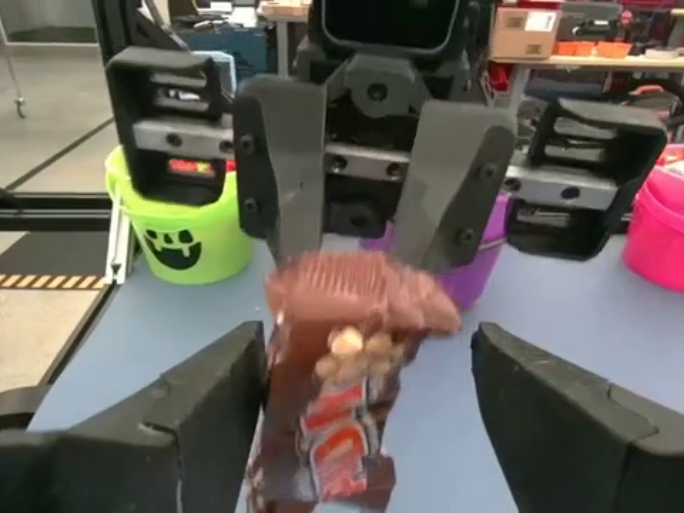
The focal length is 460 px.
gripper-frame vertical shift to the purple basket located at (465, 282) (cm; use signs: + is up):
-10
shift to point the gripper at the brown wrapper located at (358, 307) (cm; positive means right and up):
[-1, +2]
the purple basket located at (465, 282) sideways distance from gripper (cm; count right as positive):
+10
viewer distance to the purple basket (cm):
39
